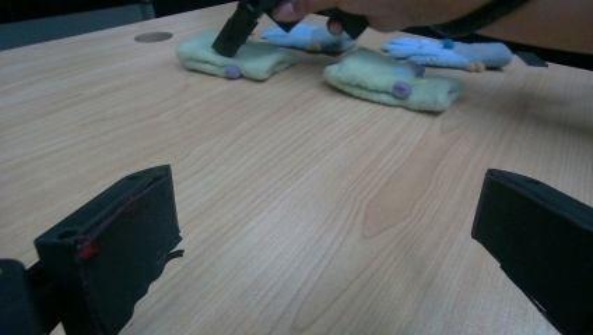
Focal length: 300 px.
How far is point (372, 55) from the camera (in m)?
0.29
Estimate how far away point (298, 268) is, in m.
0.14
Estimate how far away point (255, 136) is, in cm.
22.8
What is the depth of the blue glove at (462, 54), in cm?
32.4
